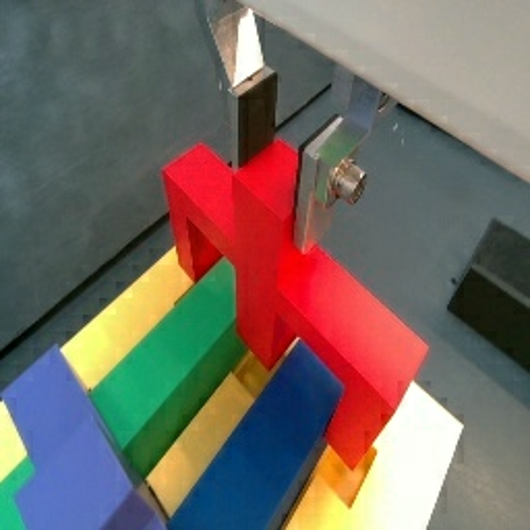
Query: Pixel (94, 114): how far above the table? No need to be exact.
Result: 0.08 m
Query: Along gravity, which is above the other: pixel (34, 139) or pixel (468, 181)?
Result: pixel (34, 139)
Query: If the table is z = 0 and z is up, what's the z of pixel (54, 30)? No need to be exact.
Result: 0.13 m
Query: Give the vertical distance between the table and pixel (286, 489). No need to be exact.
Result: 0.08 m
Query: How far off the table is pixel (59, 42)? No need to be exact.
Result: 0.13 m
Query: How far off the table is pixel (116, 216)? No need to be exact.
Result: 0.03 m
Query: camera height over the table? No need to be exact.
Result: 0.26 m
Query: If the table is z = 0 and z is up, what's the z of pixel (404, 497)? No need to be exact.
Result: 0.05 m
